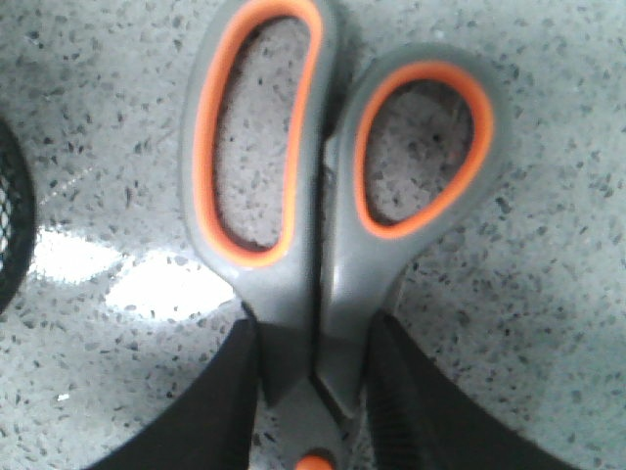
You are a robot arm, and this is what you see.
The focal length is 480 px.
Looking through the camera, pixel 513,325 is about 12.9 cm away.
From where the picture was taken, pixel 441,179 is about 11.6 cm away.
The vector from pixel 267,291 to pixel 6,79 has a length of 8.7 cm.
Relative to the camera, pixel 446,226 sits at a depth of 10.7 cm.
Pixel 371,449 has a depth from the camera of 12.9 cm.
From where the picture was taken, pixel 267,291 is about 10.7 cm away.
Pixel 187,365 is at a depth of 12.7 cm.
